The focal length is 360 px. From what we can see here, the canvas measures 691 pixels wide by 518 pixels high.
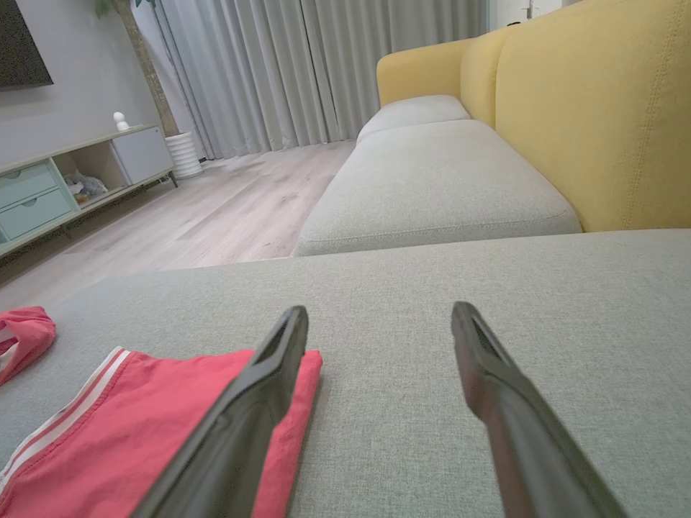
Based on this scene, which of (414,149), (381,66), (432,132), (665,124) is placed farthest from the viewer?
(381,66)

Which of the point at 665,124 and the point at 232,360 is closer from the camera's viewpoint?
the point at 232,360

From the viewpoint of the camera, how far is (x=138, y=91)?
3.25 m

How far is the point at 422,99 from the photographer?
7.814 ft

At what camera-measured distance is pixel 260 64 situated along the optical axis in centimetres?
361.2

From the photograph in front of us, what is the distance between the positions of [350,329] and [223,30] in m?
4.03

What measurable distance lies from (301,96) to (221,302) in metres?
3.62

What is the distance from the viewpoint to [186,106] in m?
3.90

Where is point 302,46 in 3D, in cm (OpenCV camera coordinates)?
(-38.9, -196.6, 347.8)

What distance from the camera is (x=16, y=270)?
2.04 metres

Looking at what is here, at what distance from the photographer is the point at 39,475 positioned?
0.24m

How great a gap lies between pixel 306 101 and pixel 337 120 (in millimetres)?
346

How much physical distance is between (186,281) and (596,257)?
554mm

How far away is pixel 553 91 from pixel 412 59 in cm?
219.3

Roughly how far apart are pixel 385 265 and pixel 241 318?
0.19m

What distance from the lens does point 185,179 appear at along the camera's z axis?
11.145ft

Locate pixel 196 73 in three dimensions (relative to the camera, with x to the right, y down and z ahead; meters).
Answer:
(-1.464, -1.821, 3.747)

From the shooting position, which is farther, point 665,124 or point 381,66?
point 381,66

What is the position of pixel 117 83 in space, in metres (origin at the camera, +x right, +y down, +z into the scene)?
(-1.810, -1.398, 3.039)

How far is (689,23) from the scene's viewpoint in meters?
0.42

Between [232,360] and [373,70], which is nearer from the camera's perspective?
[232,360]

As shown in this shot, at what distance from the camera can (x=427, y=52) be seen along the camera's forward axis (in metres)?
2.65

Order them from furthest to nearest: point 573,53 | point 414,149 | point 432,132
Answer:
point 432,132 → point 414,149 → point 573,53
